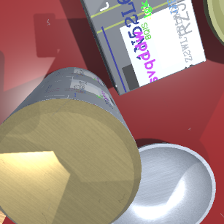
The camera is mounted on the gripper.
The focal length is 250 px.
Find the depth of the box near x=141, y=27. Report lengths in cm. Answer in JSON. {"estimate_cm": 16.4}
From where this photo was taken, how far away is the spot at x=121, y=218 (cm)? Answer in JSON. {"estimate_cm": 23.4}
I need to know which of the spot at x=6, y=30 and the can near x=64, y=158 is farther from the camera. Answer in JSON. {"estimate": "spot at x=6, y=30"}
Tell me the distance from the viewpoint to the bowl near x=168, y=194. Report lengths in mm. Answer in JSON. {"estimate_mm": 247}
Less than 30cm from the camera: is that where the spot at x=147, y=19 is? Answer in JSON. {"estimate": true}
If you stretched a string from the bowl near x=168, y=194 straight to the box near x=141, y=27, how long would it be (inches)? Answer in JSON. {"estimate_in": 6.4}
